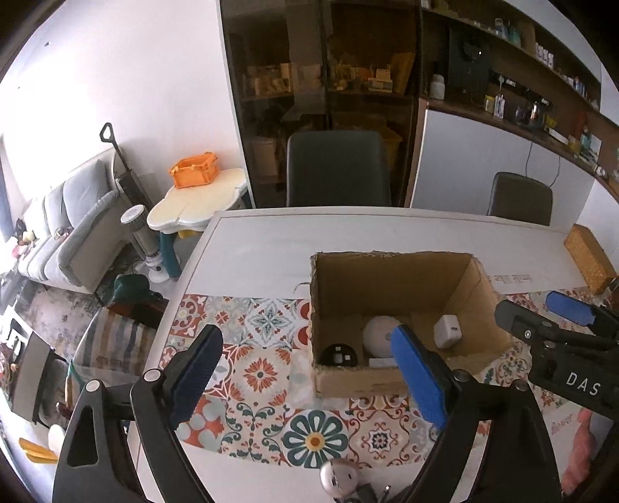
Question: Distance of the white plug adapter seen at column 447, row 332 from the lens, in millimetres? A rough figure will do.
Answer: 303

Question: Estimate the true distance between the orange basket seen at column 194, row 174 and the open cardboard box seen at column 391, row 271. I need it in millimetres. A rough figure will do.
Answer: 1378

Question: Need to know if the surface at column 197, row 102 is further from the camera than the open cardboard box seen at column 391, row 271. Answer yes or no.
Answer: yes

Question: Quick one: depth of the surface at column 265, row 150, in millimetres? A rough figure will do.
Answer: 1116

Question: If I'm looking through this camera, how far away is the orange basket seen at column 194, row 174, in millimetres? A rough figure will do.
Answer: 1274

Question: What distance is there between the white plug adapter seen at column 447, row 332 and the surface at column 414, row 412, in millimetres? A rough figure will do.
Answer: 131

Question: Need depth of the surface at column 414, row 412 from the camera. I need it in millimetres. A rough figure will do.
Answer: 275

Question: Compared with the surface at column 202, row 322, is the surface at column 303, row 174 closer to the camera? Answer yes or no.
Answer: no

